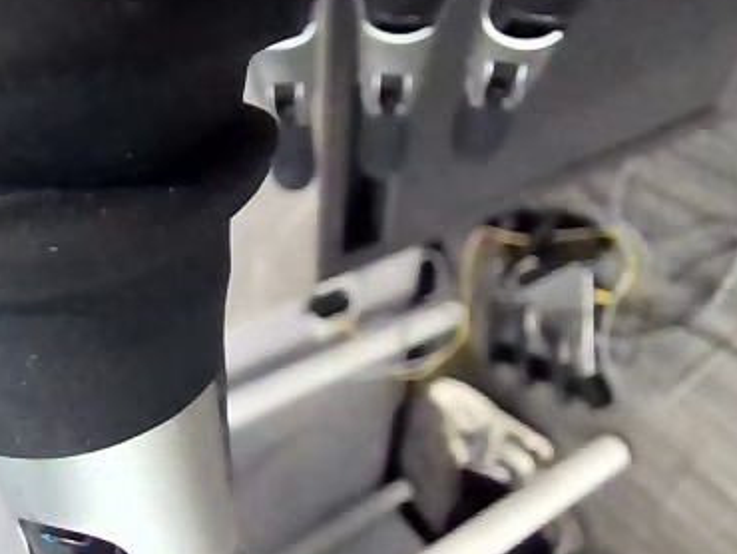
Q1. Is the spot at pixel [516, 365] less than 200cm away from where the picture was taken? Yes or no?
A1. yes

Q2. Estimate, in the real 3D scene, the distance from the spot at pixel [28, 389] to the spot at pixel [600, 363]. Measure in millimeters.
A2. approximately 978mm

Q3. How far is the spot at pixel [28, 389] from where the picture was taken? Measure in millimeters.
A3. approximately 60mm

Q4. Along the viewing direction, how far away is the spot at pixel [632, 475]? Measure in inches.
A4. approximately 39in

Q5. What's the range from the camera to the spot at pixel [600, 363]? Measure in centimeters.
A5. approximately 95cm

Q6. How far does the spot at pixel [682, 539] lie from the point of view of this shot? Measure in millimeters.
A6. approximately 949mm

